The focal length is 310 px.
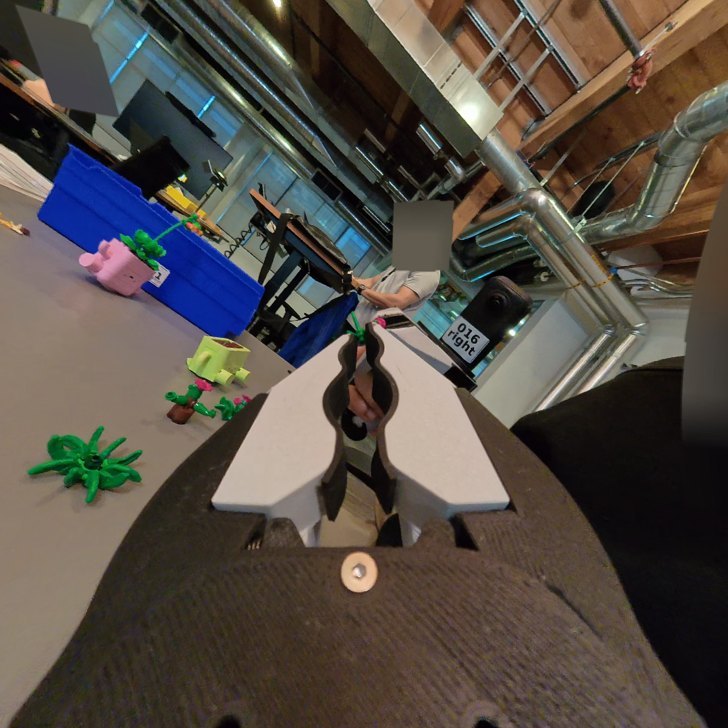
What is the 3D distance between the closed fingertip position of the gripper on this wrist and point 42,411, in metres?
0.187

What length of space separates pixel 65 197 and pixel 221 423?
1.245 ft

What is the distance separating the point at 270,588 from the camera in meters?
0.048

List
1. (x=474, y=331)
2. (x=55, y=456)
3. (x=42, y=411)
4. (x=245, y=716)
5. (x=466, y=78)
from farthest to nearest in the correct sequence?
1. (x=466, y=78)
2. (x=474, y=331)
3. (x=42, y=411)
4. (x=55, y=456)
5. (x=245, y=716)

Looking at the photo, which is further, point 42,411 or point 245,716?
point 42,411

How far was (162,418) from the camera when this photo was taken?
0.240 m

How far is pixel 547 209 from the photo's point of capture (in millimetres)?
2315

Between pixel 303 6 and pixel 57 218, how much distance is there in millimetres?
4832

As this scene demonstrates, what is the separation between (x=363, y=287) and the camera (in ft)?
6.494

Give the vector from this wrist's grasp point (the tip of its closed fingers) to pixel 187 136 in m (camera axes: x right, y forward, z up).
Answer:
(-2.733, 4.587, 3.519)

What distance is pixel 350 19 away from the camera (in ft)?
7.455

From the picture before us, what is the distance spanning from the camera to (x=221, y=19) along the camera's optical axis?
3.851 meters

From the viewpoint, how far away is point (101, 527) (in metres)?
0.144

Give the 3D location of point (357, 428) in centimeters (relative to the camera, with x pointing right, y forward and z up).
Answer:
(-0.6, 28.2, -5.9)

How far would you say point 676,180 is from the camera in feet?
5.772

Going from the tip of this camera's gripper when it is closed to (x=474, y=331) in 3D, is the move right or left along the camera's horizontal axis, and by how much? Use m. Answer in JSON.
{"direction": "right", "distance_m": 0.105}

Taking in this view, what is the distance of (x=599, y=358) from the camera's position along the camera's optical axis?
2868mm

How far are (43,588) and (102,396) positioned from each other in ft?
0.443

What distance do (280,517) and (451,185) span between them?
11.693 feet

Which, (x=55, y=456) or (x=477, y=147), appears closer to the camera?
(x=55, y=456)

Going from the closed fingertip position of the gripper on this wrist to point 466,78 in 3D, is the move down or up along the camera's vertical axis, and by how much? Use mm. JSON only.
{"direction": "up", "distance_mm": 2098}

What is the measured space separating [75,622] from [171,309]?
0.436 meters

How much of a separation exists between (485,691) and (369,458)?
19.86 inches

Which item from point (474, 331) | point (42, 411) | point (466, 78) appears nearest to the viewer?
point (42, 411)

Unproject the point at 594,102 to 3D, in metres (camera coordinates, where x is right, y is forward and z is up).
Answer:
(1.565, 2.075, 1.776)

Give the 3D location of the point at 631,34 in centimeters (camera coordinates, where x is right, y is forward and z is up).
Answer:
(135.3, 154.4, 166.5)

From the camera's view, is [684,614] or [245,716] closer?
[245,716]
